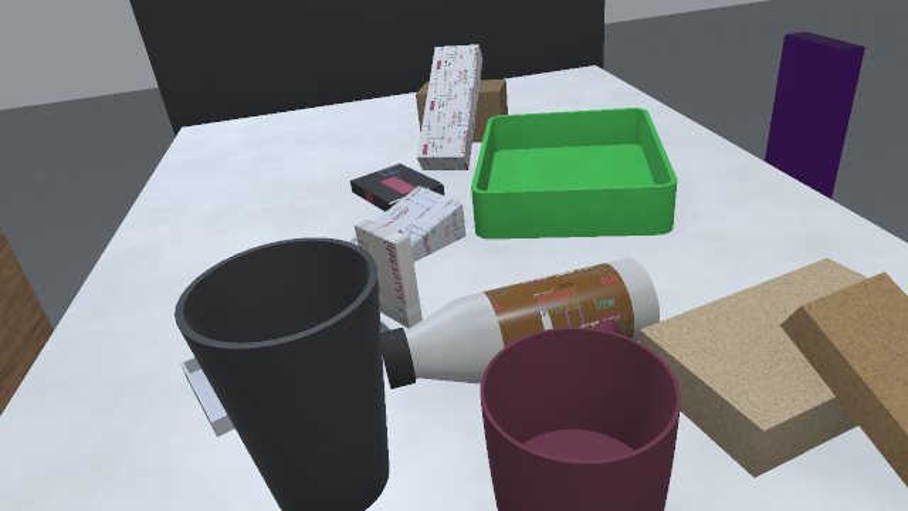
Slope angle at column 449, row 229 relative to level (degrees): 90
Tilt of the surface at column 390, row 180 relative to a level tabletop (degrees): 0
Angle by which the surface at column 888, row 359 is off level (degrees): 28
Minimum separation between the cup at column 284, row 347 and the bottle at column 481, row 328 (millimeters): 18
